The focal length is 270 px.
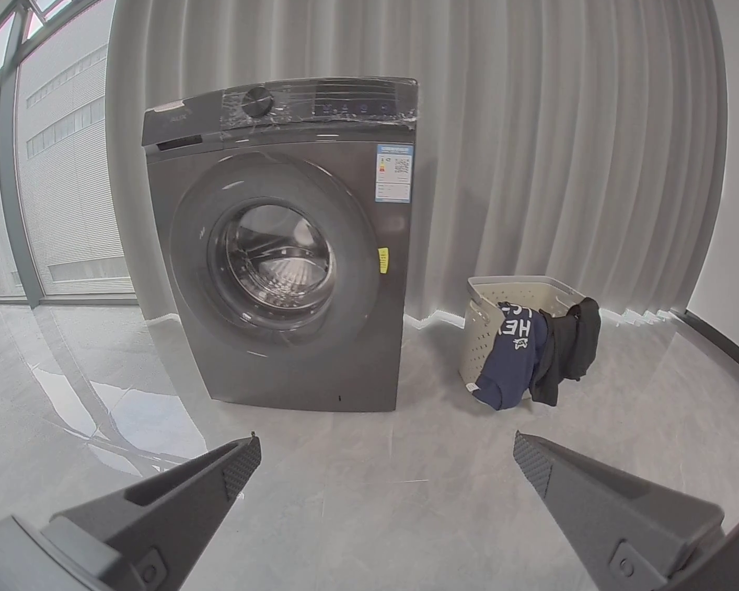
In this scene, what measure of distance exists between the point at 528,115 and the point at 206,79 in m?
1.294

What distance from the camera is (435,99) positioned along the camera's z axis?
2.821ft

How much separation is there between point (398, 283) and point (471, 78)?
0.943 meters

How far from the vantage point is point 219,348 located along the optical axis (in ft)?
2.242

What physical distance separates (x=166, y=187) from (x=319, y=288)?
1.386 ft

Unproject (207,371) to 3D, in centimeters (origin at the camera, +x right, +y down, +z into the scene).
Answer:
(-48.3, 22.1, 72.4)

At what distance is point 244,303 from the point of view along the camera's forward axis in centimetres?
65.0

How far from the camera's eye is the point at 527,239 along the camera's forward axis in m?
1.086

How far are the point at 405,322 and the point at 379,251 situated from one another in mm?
765

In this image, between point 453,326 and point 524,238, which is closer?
point 524,238

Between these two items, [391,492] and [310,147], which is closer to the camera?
[310,147]

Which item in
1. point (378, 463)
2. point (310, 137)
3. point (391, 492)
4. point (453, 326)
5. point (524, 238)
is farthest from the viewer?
point (453, 326)

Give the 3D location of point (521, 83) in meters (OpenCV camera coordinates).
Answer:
(0.600, -0.860, 0.829)

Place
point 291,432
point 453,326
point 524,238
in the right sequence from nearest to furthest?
point 291,432 < point 524,238 < point 453,326

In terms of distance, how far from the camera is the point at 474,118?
925 mm

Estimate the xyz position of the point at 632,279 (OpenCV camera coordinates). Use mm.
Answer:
(1511, -103, 1164)

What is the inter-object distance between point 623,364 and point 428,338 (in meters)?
0.934

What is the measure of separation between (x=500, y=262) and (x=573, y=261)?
1.376ft

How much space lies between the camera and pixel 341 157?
1.573 ft

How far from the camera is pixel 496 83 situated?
0.814 meters

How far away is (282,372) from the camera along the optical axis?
0.710 meters

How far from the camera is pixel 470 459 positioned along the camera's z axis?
62.5cm
